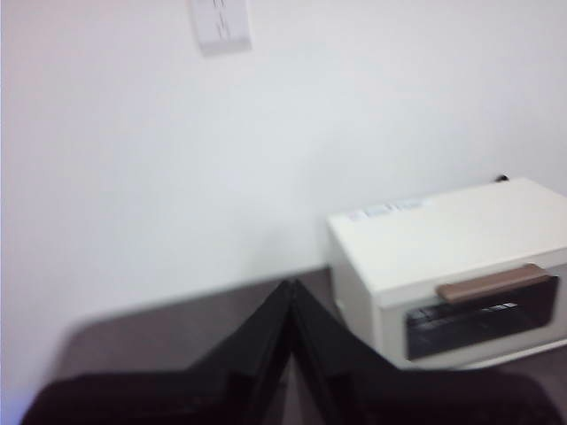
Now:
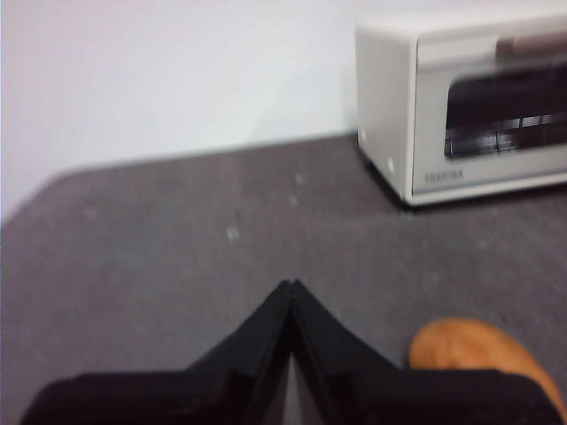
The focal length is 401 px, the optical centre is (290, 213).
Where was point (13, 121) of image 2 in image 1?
[29, 283]
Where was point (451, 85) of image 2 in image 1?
[405, 315]
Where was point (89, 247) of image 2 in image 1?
out of view
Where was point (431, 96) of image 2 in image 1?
[391, 322]
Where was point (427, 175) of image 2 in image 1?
hidden
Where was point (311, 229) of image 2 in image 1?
hidden
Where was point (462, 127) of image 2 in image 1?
[416, 336]
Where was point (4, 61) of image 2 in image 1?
[22, 237]
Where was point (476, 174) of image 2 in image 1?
[429, 363]
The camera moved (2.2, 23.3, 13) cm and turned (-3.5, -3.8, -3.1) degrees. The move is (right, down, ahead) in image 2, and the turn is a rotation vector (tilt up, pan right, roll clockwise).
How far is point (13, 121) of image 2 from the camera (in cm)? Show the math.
Same point in image 1: (29, 283)
Lens distortion: small
Without the rotation = (29, 283) rotated by (3.5, 3.8, 3.1) degrees = (65, 243)
Shift in y = 243 - 121 = 122 px
Pixels from centre = 243 - 213 = 30 px
Depth = (focal length * move down - pixels from centre * move ahead) / shift = (401 * 23.3 - 30 * 13) / 122 = (9343.3 - 390) / 122 = 8953.3 / 122 = 73.4 cm
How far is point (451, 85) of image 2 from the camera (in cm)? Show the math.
Same point in image 1: (405, 315)
Lens distortion: small
Without the rotation = (405, 315) rotated by (3.5, 3.8, 3.1) degrees = (427, 298)
Shift in y = 298 - 85 = 213 px
Pixels from centre = 298 - 213 = 85 px
Depth = (focal length * move down - pixels from centre * move ahead) / shift = (401 * 23.3 - 85 * 13) / 213 = (9343.3 - 1105) / 213 = 8238.3 / 213 = 38.7 cm
